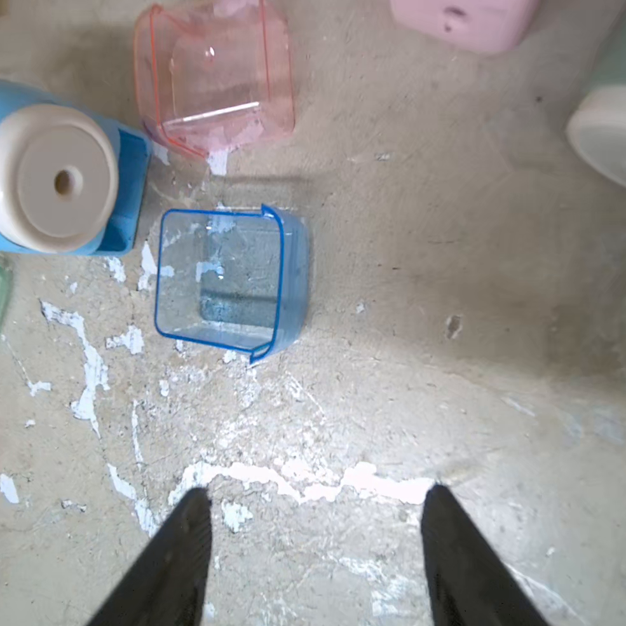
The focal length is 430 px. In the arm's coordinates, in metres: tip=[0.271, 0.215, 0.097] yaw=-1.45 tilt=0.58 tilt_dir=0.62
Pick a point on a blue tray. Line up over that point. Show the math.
Blue tray: pixel (229, 283)
Where the gripper would land: (378, 406)
Error right in the picture ≈ -0.069 m
Error up in the picture ≈ 0.048 m
Picture right, in the arm's axes = (cos(yaw), sin(yaw)) = (cos(-1.45), sin(-1.45)) = (0.121, -0.993)
Picture up, in the arm's axes = (-sin(yaw), cos(yaw)) = (0.993, 0.121)
Move = error right · picture right + error up · picture up = -0.069 · (0.121, -0.993) + 0.048 · (0.993, 0.121) = (0.039, 0.074) m
Target = tip + move = (0.271, 0.215) + (0.039, 0.074) = (0.310, 0.289) m
Distance to move = √(0.039² + 0.074²) = 0.084 m
Lined up before the move (within 0.02 m)? 0.084 ≥ 0.02, so no
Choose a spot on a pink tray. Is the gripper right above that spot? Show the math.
Pink tray: pixel (213, 65)
Where the gripper would land: (378, 406)
Error right in the picture ≈ -0.076 m
Error up in the picture ≈ 0.143 m
Picture right, in the arm's axes = (cos(yaw), sin(yaw)) = (cos(-1.45), sin(-1.45)) = (0.121, -0.993)
Picture up, in the arm's axes = (-sin(yaw), cos(yaw)) = (0.993, 0.121)
Move = error right · picture right + error up · picture up = -0.076 · (0.121, -0.993) + 0.143 · (0.993, 0.121) = (0.133, 0.093) m
Target = tip + move = (0.271, 0.215) + (0.133, 0.093) = (0.404, 0.308) m
Distance to move = √(0.133² + 0.093²) = 0.162 m
Lined up (within 0.02 m)? 0.162 ≥ 0.02, so no
